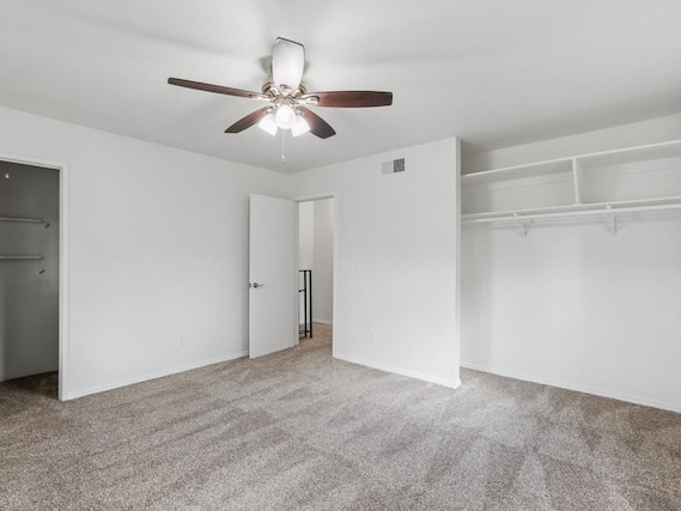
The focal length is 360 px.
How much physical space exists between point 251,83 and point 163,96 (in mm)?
727

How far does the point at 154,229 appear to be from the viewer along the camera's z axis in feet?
12.4

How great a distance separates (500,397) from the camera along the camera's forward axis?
333 cm

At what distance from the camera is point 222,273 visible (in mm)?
4386

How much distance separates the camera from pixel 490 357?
13.3 feet

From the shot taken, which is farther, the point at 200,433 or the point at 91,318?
the point at 91,318

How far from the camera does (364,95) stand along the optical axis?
2.04 m

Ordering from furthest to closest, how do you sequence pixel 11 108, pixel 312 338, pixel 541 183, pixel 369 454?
pixel 312 338 > pixel 541 183 > pixel 11 108 > pixel 369 454

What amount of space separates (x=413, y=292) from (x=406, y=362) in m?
0.76

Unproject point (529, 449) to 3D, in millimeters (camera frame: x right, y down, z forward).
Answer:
(1260, 1295, 2455)

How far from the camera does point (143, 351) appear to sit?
12.1 feet

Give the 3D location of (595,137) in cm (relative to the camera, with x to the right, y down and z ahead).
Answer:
(237, -110, 344)

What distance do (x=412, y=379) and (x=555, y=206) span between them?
221 centimetres

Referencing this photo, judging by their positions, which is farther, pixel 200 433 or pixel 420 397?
pixel 420 397

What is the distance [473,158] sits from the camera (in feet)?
13.7

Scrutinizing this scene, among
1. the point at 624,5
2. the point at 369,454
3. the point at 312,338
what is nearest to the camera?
the point at 624,5

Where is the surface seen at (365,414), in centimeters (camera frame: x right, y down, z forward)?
(20, 129, 295)

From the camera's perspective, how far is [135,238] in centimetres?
362

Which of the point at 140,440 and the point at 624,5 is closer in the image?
the point at 624,5

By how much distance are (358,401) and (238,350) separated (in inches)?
77.5

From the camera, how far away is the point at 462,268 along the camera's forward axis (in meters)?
4.22

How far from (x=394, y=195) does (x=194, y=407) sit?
2.87 metres

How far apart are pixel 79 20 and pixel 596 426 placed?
4.22 meters
